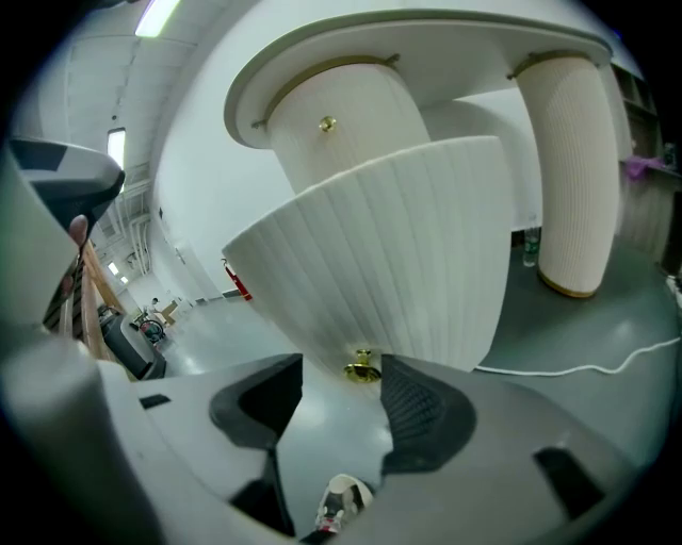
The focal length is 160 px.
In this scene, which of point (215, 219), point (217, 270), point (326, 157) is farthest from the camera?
point (217, 270)

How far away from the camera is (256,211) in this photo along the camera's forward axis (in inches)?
40.70

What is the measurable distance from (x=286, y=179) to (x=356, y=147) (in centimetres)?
78.9

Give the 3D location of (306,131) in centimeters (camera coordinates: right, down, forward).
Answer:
(-6.0, -24.4, 22.0)

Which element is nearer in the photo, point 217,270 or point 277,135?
point 277,135

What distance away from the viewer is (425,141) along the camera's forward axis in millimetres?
243

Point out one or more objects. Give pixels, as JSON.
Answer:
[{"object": "brass knob", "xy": [362, 368]}]

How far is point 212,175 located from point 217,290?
172.3cm

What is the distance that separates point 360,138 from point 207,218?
5.847 ft

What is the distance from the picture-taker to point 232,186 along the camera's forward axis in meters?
0.982

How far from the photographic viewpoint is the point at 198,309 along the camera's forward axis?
2.542m

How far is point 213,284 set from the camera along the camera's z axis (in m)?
2.039

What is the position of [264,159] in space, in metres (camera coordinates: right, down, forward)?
(-0.464, -0.694, 0.800)

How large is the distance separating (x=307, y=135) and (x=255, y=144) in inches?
10.33

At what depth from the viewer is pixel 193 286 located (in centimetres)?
261.3

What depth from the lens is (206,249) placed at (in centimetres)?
160.2

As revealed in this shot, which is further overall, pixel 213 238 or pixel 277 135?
pixel 213 238

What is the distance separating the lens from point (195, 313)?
2470mm
